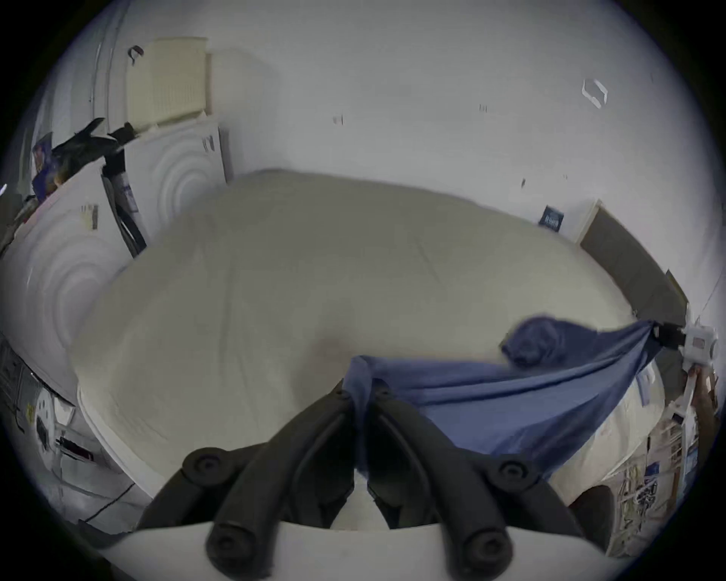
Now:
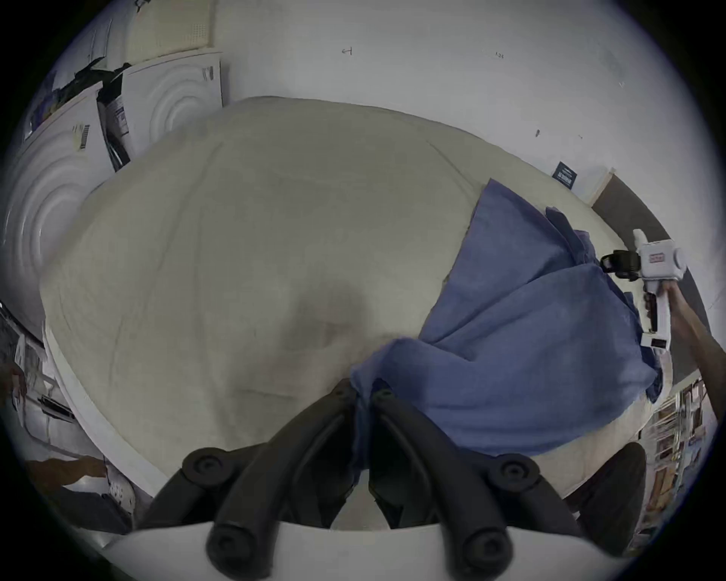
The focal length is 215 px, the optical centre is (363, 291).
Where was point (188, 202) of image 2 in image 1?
[225, 344]
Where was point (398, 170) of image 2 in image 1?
[390, 302]
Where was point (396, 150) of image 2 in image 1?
[388, 269]
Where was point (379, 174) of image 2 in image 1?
[375, 313]
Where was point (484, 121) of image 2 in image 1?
[472, 182]
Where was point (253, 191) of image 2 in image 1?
[279, 342]
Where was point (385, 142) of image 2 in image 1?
[379, 257]
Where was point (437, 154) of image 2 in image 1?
[425, 261]
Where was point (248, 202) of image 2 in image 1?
[279, 354]
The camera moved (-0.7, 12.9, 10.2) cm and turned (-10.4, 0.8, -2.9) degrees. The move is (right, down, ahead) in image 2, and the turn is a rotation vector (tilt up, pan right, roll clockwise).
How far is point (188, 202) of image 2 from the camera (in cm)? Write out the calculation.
In image 1: (225, 344)
Lens distortion: too large to triangulate
Depth by eye ≈ 19.2 cm
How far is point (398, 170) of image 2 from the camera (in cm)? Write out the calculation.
In image 1: (390, 302)
Lens distortion: too large to triangulate
Depth by eye ≈ 28.0 cm
